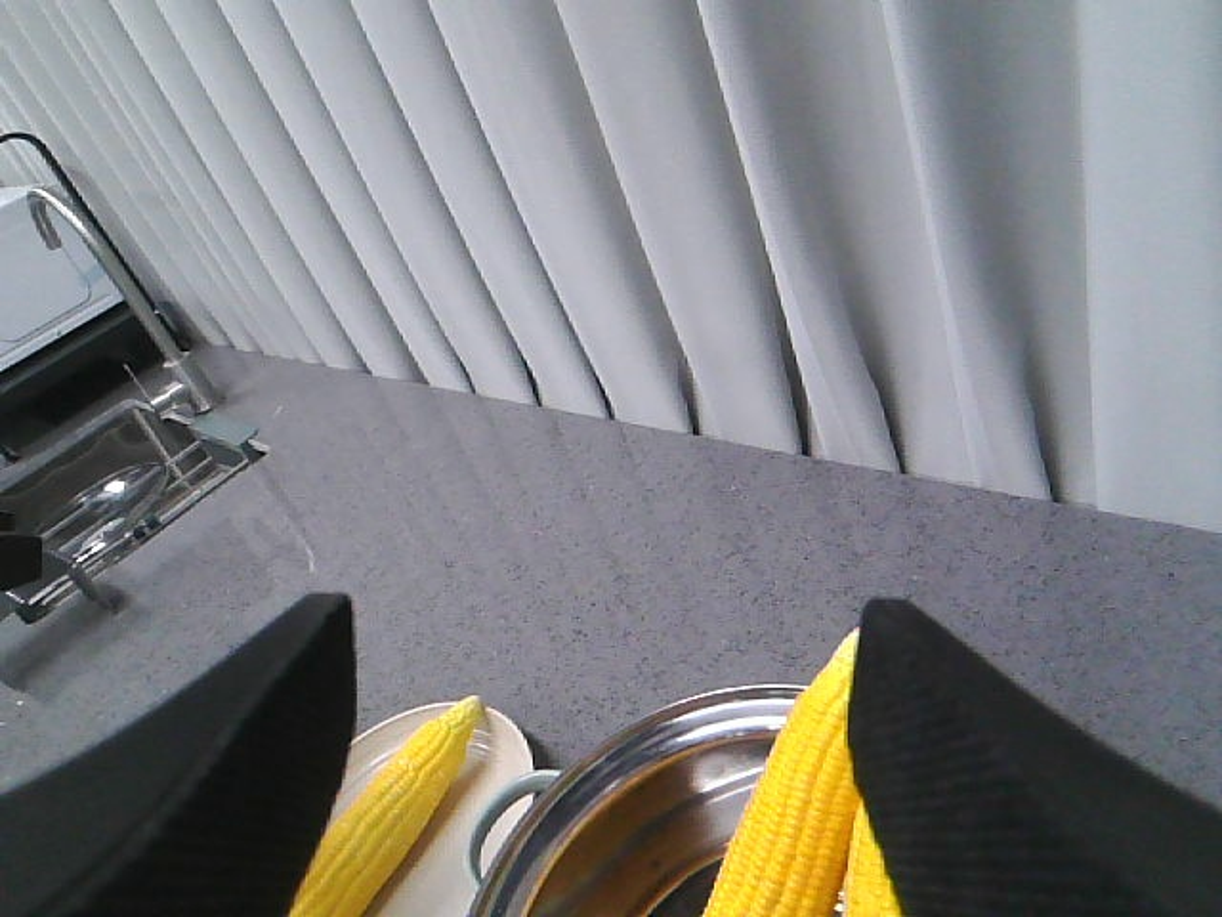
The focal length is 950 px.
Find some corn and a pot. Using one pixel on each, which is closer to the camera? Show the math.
Corn: at (363, 849), depth: about 57.9 cm
Pot: at (625, 839), depth: about 45.3 cm
Depths: 45.3 < 57.9
Closer to the camera: pot
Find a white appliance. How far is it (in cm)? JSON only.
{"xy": [52, 281], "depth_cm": 158.8}
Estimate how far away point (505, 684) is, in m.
0.724
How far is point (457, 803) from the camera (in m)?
0.631
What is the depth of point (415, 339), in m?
1.197
